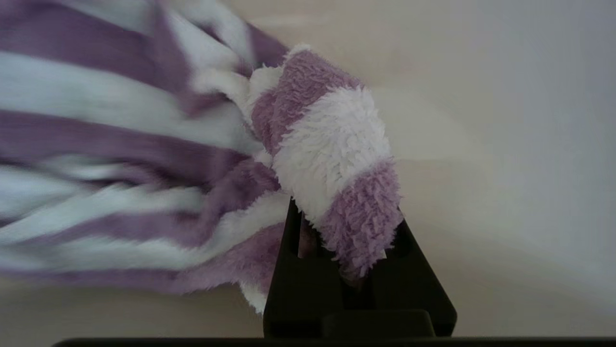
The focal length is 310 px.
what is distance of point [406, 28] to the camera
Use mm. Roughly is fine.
196 millimeters
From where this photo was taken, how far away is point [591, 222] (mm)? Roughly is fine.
166 millimeters
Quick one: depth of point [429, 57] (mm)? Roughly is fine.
197 millimeters
